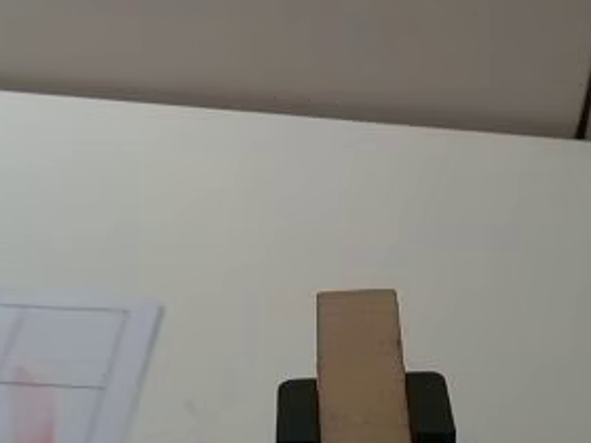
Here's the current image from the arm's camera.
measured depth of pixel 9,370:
30.6 centimeters
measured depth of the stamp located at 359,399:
16.2 centimeters
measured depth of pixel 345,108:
39.7 centimeters
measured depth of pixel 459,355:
29.9 centimeters
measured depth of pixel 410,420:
15.8 centimeters
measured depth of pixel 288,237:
34.1 centimeters
